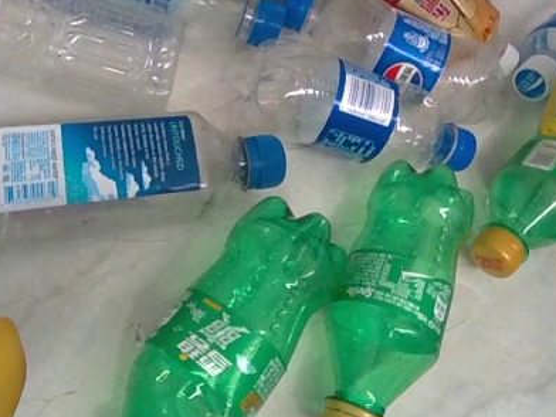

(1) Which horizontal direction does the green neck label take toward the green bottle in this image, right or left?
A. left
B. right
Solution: B
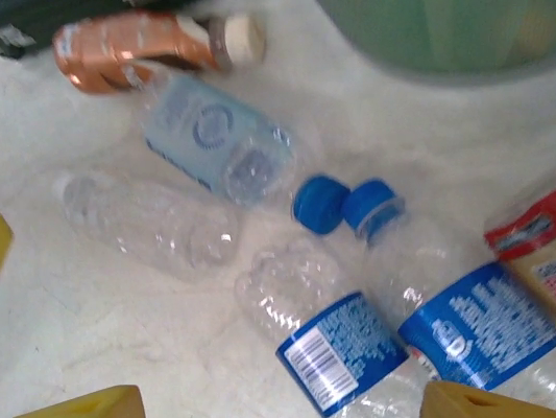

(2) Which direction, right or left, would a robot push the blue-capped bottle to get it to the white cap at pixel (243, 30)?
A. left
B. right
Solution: A
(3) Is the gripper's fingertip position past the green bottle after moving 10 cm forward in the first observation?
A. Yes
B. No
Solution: B
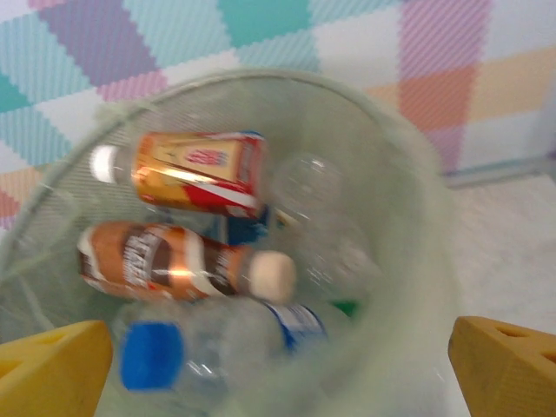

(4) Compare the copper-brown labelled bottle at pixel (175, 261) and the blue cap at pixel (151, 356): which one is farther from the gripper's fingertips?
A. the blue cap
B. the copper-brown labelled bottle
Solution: B
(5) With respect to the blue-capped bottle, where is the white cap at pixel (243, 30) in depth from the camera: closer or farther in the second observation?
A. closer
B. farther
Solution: B
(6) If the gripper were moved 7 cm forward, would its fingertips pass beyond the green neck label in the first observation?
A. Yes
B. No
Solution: B
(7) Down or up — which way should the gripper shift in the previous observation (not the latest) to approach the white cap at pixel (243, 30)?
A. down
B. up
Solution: B
